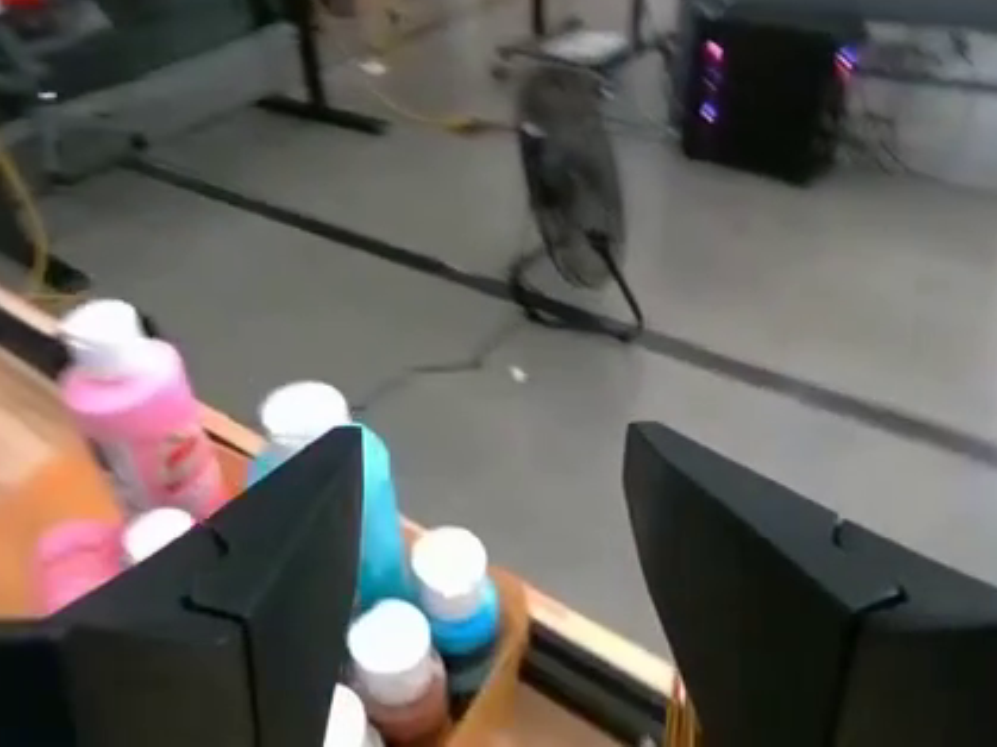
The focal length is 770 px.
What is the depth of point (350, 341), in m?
1.94
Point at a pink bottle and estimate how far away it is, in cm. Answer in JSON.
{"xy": [124, 388], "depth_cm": 31.4}
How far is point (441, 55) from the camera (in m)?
3.72
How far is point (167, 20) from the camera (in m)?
3.66
